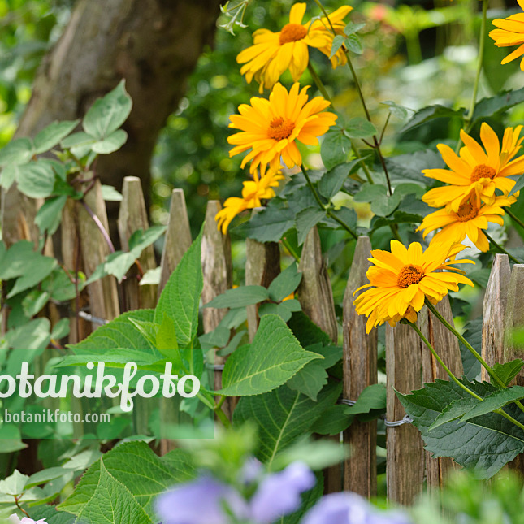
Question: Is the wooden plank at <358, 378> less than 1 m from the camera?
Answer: Yep

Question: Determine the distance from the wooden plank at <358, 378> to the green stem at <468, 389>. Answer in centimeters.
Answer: 14.2 cm

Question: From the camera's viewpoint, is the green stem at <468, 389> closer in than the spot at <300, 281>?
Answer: Yep

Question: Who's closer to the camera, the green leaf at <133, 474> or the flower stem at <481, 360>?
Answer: The flower stem

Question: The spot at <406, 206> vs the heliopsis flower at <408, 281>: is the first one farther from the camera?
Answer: Yep

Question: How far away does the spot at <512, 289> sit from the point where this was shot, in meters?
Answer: 0.573 m

